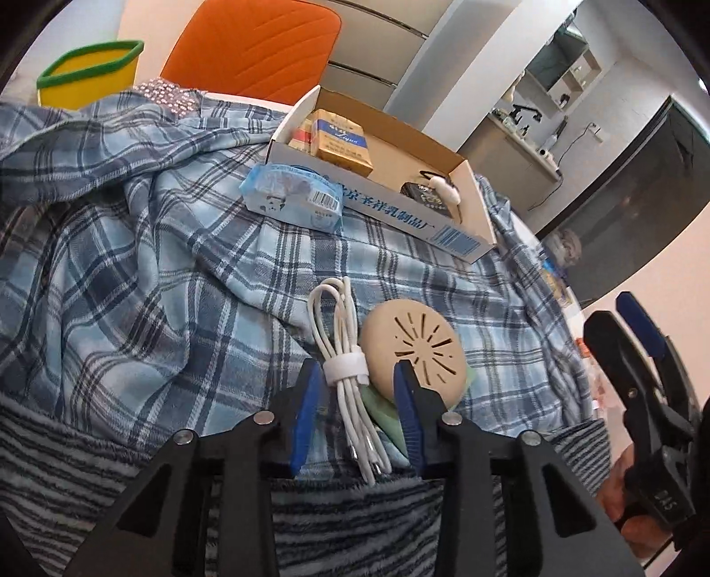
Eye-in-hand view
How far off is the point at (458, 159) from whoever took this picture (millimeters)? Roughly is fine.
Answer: approx. 347 mm
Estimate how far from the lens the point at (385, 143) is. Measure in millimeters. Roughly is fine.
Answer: approx. 334 mm
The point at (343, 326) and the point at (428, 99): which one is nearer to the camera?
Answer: the point at (343, 326)
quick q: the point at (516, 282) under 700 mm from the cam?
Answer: yes
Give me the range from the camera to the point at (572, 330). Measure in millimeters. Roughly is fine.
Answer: approx. 367 mm
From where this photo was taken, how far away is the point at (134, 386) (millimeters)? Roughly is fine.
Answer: approx. 92 mm
